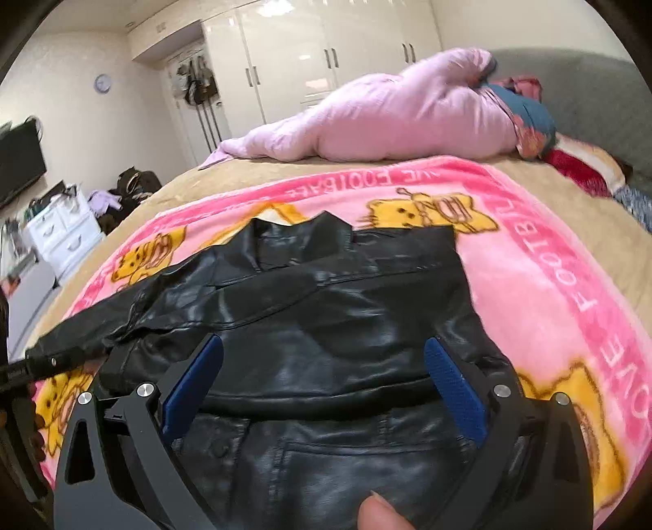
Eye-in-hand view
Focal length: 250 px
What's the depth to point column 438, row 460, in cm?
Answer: 11.5 cm, roughly.
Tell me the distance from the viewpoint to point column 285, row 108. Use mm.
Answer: Approximately 2153 mm.
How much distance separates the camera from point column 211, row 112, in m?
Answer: 2.534 m or so.
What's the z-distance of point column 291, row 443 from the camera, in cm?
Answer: It's about 14.8 cm away.
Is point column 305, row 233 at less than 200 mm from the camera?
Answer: no
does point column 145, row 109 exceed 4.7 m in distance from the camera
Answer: no
